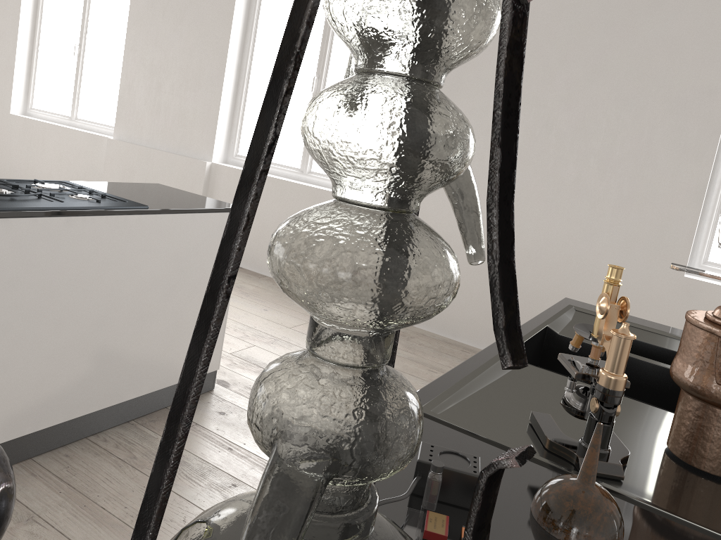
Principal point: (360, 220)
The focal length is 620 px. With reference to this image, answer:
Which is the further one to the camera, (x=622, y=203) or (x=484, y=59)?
(x=484, y=59)

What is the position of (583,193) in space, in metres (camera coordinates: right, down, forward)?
(1.42, -0.17, 3.97)

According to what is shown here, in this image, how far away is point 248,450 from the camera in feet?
8.13

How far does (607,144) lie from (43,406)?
3.35 metres

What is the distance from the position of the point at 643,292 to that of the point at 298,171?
2.83m

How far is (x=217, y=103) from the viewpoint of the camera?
18.0ft

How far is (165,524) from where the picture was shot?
1.96 meters

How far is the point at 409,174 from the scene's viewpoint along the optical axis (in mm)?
300

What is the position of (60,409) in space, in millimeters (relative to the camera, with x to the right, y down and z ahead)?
(-1071, 678, 2225)

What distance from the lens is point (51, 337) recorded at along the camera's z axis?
2.13 metres

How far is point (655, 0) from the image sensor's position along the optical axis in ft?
12.2

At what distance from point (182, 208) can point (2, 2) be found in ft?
20.2

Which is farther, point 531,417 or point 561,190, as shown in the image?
point 561,190

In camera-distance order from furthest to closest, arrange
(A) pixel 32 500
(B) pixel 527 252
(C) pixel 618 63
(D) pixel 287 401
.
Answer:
(B) pixel 527 252 > (C) pixel 618 63 > (A) pixel 32 500 > (D) pixel 287 401

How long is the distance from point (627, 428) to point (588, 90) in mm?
3216

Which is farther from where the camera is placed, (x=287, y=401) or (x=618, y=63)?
(x=618, y=63)

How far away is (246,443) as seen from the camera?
2.53 metres

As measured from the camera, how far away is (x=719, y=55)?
357 centimetres

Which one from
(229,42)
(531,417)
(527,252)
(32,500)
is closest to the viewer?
(531,417)

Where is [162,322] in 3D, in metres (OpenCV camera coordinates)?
(-0.81, 0.42, 2.56)

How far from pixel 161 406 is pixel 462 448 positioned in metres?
2.08

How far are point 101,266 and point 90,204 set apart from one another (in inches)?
8.8

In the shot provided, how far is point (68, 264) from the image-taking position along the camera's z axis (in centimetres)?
212
